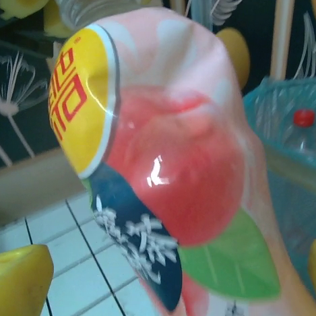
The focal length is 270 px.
Only counting the approach direction, the bin at pixel x=273, y=122 is forward of the fingertip plane by 347 millimeters.
To face the pink bottle at pixel x=172, y=169 head-on, the hand should translate 2 millimeters to the left and 40 millimeters up.
Relative to the jaws, the side-to-side position of the bin at pixel x=273, y=122 is 161 millimeters to the right.
